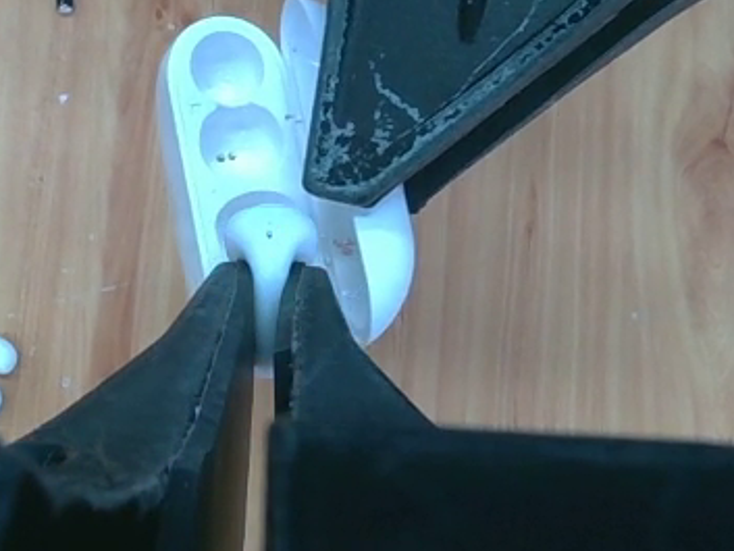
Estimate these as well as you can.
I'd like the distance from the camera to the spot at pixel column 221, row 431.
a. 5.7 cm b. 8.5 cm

b

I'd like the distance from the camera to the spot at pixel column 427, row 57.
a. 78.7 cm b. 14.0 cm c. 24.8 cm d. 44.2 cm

b

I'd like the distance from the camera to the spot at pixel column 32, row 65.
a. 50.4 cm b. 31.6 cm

b

